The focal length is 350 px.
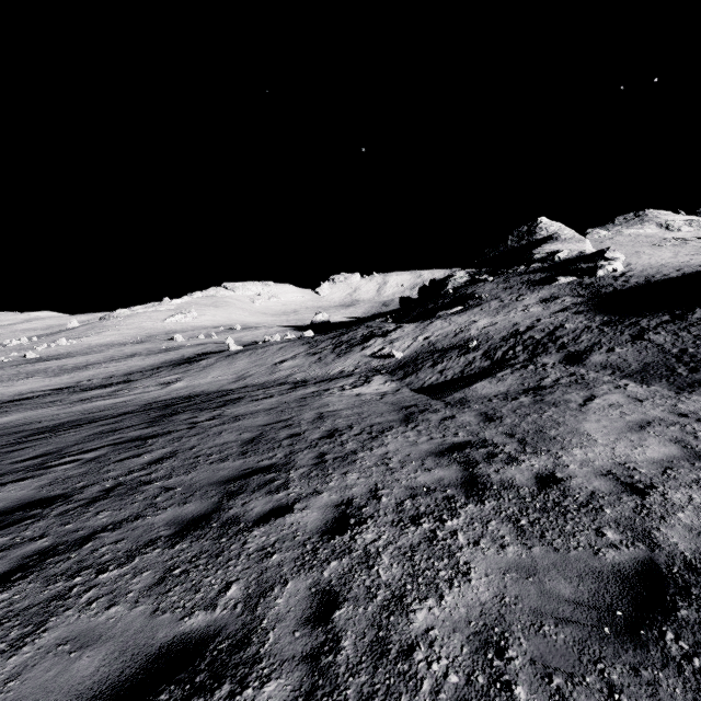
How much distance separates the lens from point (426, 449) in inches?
281

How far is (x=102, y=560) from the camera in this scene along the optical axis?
437cm

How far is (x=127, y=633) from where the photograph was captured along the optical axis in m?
3.15

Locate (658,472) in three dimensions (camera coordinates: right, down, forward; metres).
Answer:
(4.75, 1.88, 5.39)

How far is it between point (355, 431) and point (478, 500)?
4.34 m

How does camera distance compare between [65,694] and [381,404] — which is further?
[381,404]

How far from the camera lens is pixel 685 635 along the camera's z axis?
2604 mm

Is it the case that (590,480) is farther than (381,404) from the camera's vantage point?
No

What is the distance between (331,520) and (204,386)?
20467 millimetres

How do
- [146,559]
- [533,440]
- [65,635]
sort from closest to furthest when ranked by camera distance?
[65,635]
[146,559]
[533,440]

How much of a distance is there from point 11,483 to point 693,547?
11.9 metres

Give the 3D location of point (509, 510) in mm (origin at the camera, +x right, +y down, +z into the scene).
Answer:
(2090, 2105, 4598)

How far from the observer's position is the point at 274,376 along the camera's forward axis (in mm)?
22719

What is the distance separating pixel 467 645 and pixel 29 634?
156 inches

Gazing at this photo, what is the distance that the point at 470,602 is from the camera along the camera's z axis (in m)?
3.12

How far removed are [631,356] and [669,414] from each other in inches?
251

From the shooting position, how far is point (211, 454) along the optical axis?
8391 millimetres

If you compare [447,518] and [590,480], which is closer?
[447,518]

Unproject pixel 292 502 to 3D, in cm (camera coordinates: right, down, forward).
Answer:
(-87, 230, 532)

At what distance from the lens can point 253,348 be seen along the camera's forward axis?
120 ft

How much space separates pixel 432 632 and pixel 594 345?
16348 millimetres

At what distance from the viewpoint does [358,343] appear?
27.8m

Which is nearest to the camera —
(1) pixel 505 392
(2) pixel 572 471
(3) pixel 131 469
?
(2) pixel 572 471
